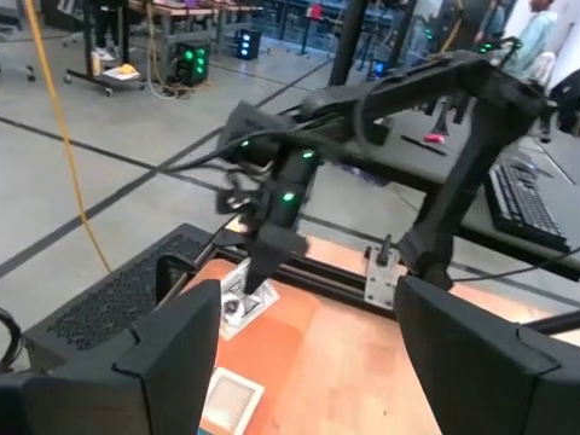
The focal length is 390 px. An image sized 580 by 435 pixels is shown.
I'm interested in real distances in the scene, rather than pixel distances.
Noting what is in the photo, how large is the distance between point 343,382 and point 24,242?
193.0 centimetres

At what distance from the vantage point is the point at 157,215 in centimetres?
231.0

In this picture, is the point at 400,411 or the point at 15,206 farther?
the point at 15,206

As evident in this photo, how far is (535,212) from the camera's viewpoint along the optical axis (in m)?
0.968

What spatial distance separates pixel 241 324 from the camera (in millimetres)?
511

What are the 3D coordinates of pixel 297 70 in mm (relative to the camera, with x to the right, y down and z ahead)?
(109, -2183, 5850)

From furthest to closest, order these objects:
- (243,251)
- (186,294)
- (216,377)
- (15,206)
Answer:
(15,206)
(243,251)
(216,377)
(186,294)

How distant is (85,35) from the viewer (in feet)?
12.699

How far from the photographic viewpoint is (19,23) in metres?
3.876

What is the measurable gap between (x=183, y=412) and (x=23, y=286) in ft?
6.427

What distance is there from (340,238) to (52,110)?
2740 mm

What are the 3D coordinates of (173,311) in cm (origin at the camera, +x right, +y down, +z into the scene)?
(-2.5, 2.0, 8.2)

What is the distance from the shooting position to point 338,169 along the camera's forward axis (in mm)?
3400

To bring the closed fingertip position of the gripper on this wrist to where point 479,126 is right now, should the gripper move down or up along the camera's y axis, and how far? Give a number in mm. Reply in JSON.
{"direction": "up", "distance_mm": 145}

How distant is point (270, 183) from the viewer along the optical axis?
489mm

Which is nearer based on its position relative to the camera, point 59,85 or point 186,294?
point 186,294

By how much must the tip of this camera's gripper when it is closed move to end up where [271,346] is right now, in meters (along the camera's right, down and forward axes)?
(-0.033, 0.172, 0.473)

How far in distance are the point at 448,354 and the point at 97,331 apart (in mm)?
925

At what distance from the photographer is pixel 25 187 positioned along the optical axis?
89.47 inches

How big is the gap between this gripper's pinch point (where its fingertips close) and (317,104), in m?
0.394

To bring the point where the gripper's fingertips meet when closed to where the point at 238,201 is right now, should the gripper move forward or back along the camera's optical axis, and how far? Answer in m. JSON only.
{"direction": "forward", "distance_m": 0.376}

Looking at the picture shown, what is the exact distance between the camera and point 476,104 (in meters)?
0.542

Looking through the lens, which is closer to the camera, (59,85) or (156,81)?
(59,85)

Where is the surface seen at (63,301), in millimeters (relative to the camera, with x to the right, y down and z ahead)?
(-974, 361, 1620)

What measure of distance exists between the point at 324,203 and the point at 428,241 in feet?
7.225

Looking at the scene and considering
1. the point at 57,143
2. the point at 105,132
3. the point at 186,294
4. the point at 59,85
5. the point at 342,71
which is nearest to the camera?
the point at 186,294

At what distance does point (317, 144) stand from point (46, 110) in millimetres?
3626
